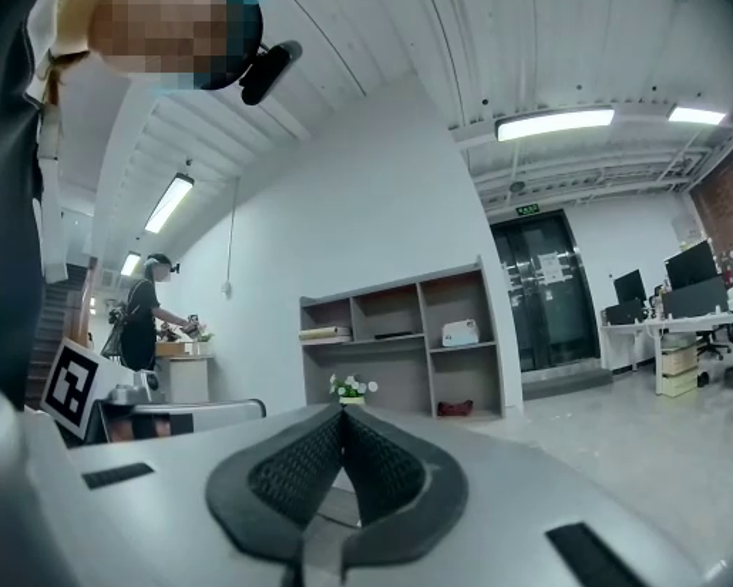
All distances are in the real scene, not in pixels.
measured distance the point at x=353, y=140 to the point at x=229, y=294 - 1.60 meters
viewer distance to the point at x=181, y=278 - 2.32 meters
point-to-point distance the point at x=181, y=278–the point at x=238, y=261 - 1.52 meters
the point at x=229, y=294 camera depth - 1.68 meters
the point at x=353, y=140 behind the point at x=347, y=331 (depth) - 0.28 meters
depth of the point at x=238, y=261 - 1.70 meters
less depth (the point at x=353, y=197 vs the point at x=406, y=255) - the point at x=406, y=255
